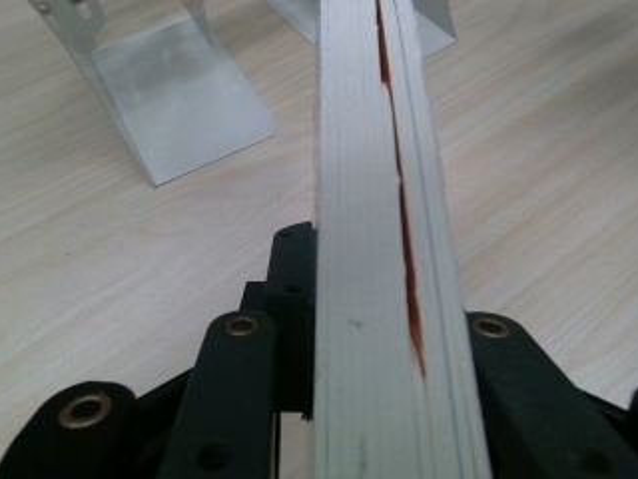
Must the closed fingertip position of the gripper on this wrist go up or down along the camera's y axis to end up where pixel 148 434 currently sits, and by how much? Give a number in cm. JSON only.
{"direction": "down", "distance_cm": 2.4}

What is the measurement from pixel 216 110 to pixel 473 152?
0.16m

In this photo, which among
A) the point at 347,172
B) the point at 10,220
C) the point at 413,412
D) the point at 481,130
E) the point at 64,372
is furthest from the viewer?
the point at 481,130

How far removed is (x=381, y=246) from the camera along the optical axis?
74 millimetres

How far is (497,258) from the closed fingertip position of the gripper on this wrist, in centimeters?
14.5

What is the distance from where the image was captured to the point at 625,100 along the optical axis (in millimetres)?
283

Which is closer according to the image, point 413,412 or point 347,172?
point 413,412

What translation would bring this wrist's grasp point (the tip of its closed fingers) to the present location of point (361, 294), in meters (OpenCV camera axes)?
(0.000, 0.001, -0.044)

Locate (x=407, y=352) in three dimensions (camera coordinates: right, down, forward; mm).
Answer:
(13, 17, 65)

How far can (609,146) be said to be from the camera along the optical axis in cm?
26.5

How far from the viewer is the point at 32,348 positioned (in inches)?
8.08

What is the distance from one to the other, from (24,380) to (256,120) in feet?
0.62

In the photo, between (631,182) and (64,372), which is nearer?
(64,372)

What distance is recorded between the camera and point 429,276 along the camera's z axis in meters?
0.07

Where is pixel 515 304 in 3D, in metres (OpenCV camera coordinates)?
(0.098, 0.032, 0.218)

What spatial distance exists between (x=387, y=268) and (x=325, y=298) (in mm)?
12

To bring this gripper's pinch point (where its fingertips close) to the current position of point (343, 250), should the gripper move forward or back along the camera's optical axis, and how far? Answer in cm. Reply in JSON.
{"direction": "back", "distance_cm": 4.0}

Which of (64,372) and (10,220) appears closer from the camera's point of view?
(64,372)

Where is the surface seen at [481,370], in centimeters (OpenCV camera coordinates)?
(2.6, 2.1, 6.9)

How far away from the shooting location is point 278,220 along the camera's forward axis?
240 millimetres

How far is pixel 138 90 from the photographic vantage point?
28.6cm

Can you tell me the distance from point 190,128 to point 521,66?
0.742 feet

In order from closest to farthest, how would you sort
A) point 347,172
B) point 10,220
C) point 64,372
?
1. point 347,172
2. point 64,372
3. point 10,220

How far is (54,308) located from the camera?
0.21m

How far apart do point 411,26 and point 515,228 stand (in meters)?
0.16

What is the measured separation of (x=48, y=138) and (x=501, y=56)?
1.006 ft

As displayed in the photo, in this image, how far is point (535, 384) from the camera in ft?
0.21
